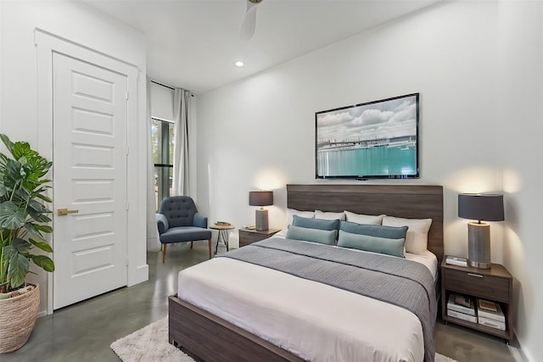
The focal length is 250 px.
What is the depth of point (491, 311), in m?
2.215
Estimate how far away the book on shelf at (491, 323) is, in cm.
216.8
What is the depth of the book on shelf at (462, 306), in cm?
235.5
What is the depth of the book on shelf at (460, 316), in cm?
230.3
